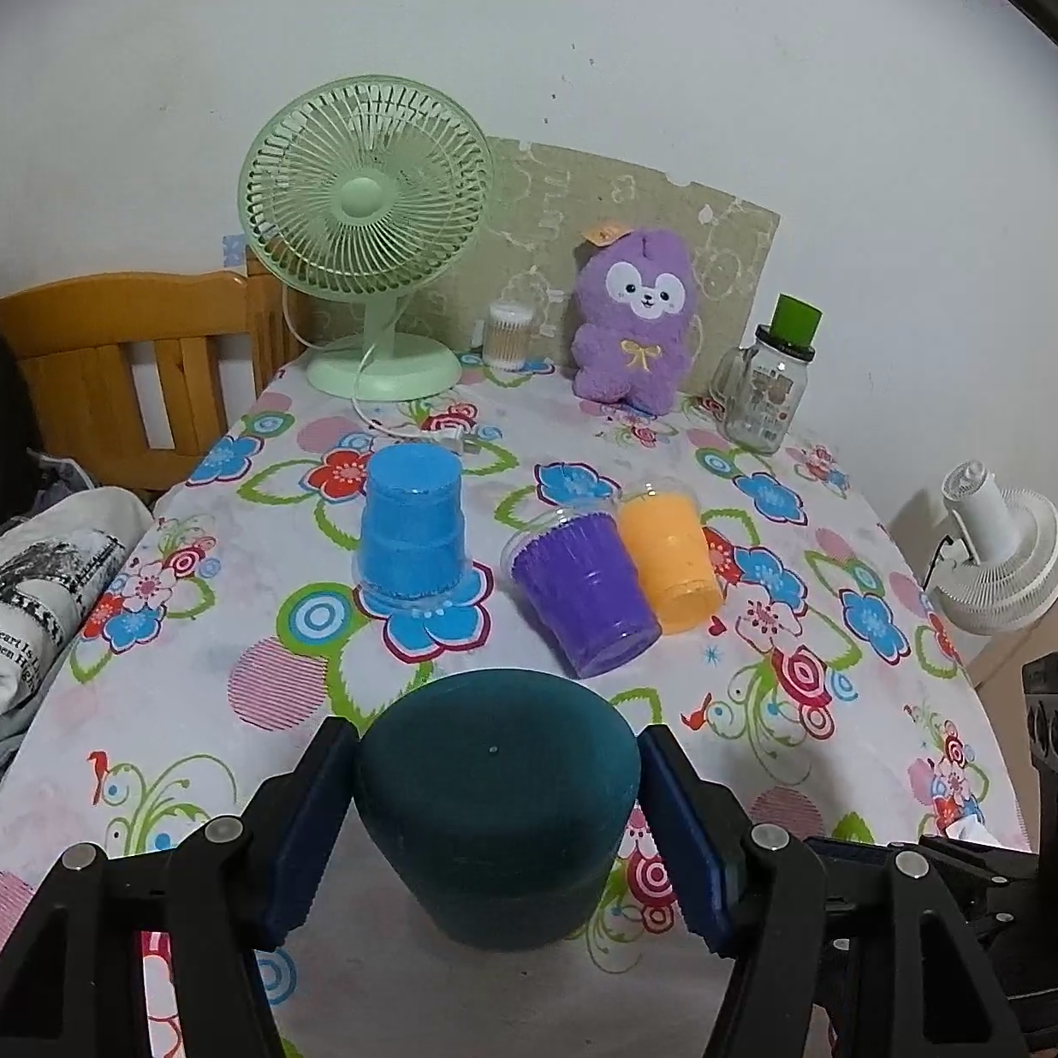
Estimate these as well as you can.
Splitting the image down the middle and listing items per half, on which half's list, right or left, does the green fan not appear?
=> right
To shrink the gap between the purple cup seen at [574, 570] and the blue cup seen at [413, 555], which way in the picture should the purple cup seen at [574, 570] be slid, right or left?
=> left
Is the strip of image to the left of the green fan narrower than the strip to its right?
=> yes
Suppose a caption reads 'the blue cup seen at [413, 555] appears on the right side of the orange cup seen at [656, 516]'. Is the caption in error?
=> yes
For which would a laser rangefinder at the camera measure a longer light flight time: the dark teal cup seen at [494, 783] or the green fan?
=> the green fan
Reading the picture as a north-up map, is the purple cup seen at [574, 570] further south than the green fan?
=> yes
